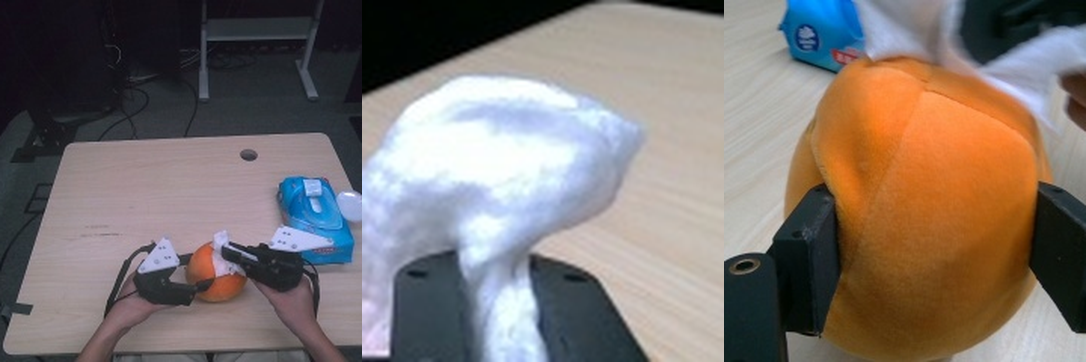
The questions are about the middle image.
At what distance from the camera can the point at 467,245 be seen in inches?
3.99

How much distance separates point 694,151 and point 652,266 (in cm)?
11.5

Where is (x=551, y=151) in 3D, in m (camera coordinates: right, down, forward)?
(0.001, -0.004, 0.113)

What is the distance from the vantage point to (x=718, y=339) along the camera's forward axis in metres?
0.30

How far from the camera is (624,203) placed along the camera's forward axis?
1.317 feet

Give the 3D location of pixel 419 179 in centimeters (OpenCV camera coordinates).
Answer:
(-1.8, 0.0, 10.6)

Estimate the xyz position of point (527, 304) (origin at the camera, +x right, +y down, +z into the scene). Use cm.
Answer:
(-0.2, 1.6, 9.5)

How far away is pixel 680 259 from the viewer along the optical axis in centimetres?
35.3

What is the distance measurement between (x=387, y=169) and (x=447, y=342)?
41 mm

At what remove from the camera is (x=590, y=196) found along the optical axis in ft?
0.37

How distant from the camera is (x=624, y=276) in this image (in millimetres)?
344

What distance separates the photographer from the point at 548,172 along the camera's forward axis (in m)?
0.11

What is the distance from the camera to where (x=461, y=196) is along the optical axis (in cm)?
10.4

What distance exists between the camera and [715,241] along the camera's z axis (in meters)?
0.36
